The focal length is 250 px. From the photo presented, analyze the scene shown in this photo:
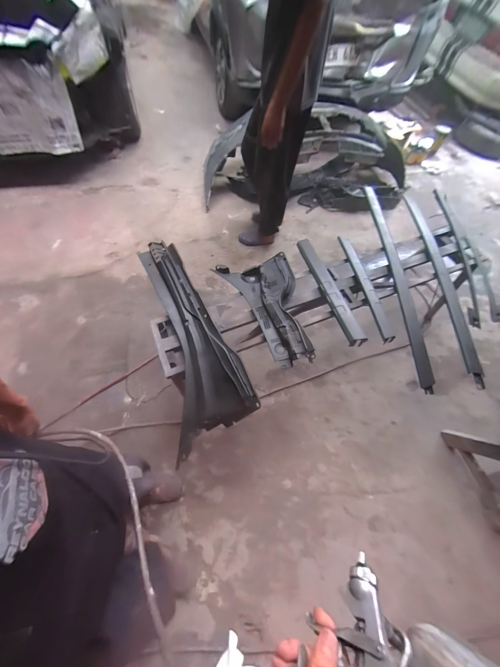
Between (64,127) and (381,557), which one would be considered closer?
(381,557)

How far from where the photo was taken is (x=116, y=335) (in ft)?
4.91

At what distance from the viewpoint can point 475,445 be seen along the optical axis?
114.4 cm

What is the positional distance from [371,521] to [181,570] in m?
0.86

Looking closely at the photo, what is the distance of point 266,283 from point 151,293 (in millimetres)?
907

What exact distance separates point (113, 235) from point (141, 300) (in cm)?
51.4

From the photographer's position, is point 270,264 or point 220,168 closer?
point 270,264

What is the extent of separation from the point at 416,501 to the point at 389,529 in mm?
215

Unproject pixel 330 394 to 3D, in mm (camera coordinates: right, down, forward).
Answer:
(454, 342, 1393)

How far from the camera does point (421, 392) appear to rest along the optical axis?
141.1 centimetres

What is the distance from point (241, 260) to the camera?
176.3 centimetres

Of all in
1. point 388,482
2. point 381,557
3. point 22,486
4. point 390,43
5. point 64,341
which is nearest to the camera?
point 22,486

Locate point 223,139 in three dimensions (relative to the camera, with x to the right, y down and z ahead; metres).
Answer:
(-0.185, -1.353, 1.726)

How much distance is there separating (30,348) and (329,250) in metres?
2.00

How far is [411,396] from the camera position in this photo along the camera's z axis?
1.42 metres

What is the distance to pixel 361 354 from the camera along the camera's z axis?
144.7 centimetres

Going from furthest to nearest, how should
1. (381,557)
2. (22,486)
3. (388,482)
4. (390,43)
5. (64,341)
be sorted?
(390,43) → (64,341) → (388,482) → (381,557) → (22,486)

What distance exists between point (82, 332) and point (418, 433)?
1.98 meters

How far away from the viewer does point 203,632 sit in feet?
3.03

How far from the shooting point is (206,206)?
70.94 inches

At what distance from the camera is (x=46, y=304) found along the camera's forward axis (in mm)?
1514

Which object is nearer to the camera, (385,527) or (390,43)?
(385,527)

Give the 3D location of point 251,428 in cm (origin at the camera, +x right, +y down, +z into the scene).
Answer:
(1.0, 50.2, 131.4)
